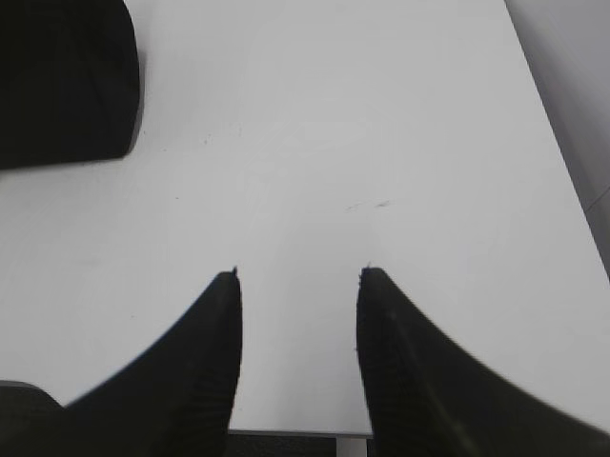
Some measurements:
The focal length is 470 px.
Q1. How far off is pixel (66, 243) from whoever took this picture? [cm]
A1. approximately 35.7 centimeters

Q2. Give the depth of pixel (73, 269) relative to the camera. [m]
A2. approximately 0.345 meters

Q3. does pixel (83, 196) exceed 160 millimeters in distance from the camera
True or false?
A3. true

